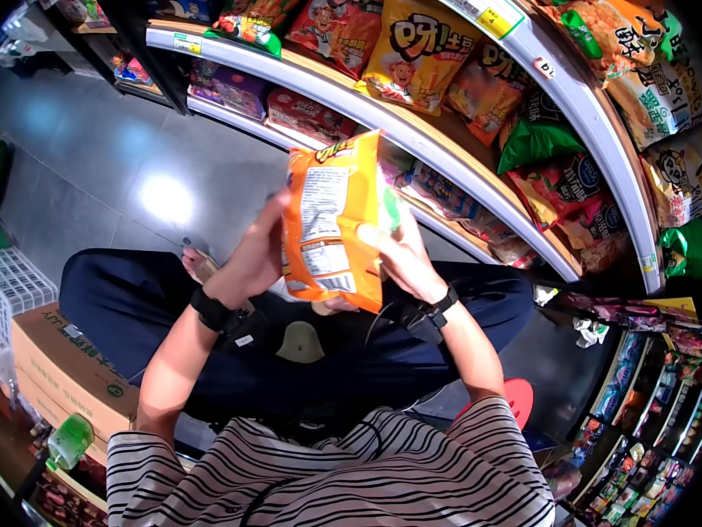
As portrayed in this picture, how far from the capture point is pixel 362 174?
0.247m

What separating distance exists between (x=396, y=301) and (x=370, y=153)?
34.9 centimetres

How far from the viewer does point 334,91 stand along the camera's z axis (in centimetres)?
34.9

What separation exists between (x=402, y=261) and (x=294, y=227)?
0.124 meters

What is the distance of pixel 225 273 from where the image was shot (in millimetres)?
281

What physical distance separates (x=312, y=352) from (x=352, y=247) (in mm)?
481

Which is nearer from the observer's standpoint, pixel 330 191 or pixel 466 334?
pixel 330 191

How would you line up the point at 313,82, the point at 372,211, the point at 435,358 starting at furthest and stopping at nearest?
the point at 435,358, the point at 313,82, the point at 372,211

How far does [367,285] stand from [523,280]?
0.338 meters

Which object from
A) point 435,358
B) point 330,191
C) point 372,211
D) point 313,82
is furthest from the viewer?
point 435,358

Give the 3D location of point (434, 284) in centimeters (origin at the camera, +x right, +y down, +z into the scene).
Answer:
(10.5, 2.7, 32.7)

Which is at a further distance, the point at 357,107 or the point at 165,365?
the point at 357,107

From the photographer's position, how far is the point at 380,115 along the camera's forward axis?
14.57 inches

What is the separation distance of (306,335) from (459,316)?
1.675 ft

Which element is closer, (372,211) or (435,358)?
(372,211)

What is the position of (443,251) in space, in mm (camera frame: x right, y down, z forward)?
(334, -42, 939)

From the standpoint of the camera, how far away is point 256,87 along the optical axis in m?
0.444

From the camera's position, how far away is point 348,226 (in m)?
0.277

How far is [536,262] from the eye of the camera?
0.740 metres

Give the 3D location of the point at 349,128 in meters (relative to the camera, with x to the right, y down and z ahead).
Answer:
(-0.002, -0.294, 0.537)

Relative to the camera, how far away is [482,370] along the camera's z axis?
14.60 inches

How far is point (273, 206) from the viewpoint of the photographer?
25.7 cm

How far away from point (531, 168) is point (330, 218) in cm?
38.7
